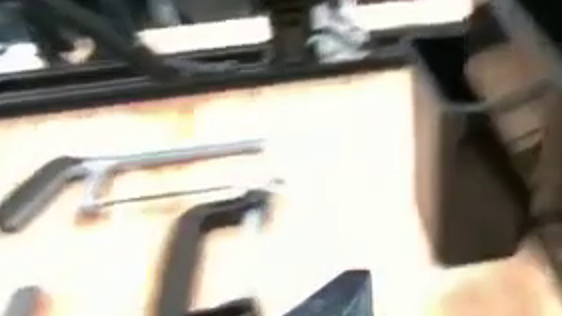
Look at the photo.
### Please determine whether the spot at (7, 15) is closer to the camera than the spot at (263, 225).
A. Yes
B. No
B

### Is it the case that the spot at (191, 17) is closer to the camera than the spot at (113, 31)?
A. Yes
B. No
B

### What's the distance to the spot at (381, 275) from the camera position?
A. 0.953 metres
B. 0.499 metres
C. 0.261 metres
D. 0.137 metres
B

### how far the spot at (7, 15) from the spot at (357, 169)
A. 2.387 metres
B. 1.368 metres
A

